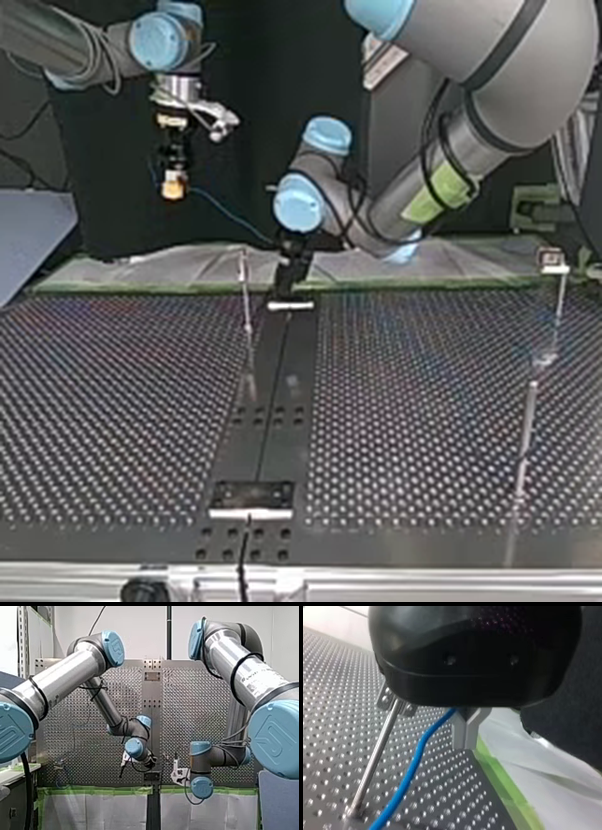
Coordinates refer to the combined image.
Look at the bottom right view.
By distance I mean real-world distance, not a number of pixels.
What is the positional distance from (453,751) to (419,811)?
0.17 metres

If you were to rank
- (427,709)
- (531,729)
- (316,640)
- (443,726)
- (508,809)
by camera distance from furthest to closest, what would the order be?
(531,729) → (316,640) → (427,709) → (443,726) → (508,809)

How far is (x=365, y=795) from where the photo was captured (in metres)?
0.28

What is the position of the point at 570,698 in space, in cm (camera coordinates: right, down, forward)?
(33.5, -5.4, 82.1)

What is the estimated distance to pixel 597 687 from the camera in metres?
0.78

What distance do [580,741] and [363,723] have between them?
0.62 meters

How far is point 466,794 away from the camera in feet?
1.19

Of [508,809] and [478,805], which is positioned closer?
[478,805]

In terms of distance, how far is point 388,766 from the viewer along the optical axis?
13.34 inches

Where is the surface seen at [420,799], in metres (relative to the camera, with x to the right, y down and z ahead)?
(-0.036, 0.090, 0.310)

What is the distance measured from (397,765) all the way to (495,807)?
0.14 metres

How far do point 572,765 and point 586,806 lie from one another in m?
0.20

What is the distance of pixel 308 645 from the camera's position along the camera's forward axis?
2.028 feet

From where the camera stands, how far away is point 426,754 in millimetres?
408

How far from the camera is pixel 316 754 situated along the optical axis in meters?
0.30

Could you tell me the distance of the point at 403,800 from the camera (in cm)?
29.4

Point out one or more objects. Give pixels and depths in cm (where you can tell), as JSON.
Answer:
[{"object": "plain post", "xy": [378, 755], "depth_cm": 23.2}, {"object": "blue cable", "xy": [415, 764]}]

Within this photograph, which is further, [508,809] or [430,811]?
[508,809]
